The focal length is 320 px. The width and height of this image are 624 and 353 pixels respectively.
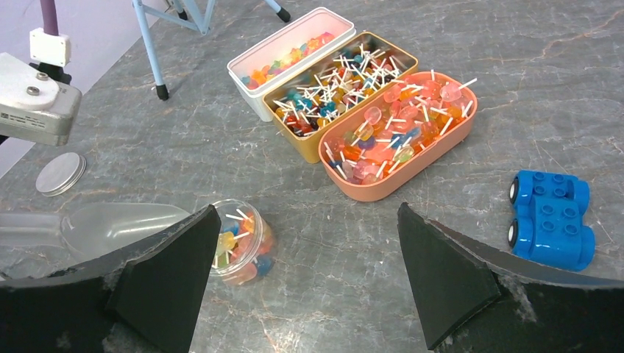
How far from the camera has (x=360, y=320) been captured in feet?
1.00

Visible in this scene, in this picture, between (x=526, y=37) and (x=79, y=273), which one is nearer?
(x=79, y=273)

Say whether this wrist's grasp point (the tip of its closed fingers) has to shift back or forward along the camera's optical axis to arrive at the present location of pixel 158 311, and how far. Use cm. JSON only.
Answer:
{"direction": "back", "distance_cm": 5.8}

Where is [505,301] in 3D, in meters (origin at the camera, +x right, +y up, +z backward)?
(0.042, -0.026, -0.067)

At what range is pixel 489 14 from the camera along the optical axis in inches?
19.53

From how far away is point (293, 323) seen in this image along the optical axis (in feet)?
1.05

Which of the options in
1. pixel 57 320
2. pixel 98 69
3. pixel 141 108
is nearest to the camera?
pixel 57 320

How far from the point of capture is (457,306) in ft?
0.29

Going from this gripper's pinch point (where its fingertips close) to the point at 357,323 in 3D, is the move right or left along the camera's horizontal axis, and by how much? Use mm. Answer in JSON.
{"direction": "right", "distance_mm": 46}

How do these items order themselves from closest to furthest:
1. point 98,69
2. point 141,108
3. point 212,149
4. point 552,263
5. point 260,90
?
point 552,263
point 260,90
point 212,149
point 141,108
point 98,69

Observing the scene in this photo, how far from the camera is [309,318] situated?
317 millimetres

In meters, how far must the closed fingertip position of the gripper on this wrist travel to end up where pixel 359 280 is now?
0.20

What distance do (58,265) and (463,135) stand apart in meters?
0.56

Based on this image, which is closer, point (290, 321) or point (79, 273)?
point (79, 273)

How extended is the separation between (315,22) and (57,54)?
0.41 meters

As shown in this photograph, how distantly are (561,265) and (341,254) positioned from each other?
0.20 meters

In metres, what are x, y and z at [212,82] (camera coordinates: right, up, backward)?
(-0.181, 0.175, -0.585)

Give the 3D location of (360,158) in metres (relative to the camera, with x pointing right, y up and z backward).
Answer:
(0.061, 0.023, -0.389)

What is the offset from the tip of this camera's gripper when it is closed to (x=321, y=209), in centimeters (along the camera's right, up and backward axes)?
(1.5, -2.1, -23.2)

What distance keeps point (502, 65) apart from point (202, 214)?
1.518 feet

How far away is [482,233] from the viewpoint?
319 millimetres

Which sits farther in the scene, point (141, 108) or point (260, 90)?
point (141, 108)

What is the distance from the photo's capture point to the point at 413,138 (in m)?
0.37

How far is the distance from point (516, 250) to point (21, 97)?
0.39 meters

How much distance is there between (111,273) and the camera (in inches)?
2.85

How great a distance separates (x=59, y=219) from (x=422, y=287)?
0.30 meters

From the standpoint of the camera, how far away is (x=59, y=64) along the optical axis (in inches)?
8.20
